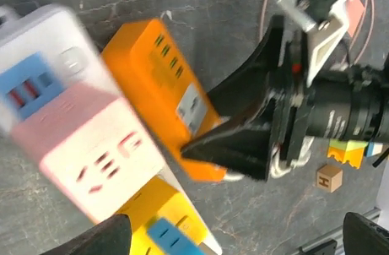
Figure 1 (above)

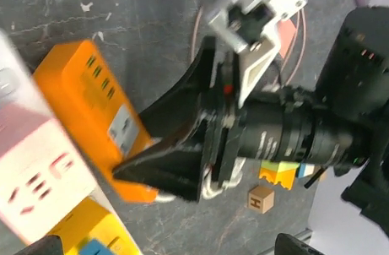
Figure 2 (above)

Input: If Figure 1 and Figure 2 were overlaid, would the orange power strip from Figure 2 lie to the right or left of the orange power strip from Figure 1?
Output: Left
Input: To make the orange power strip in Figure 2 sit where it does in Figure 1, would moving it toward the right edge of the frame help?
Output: Yes
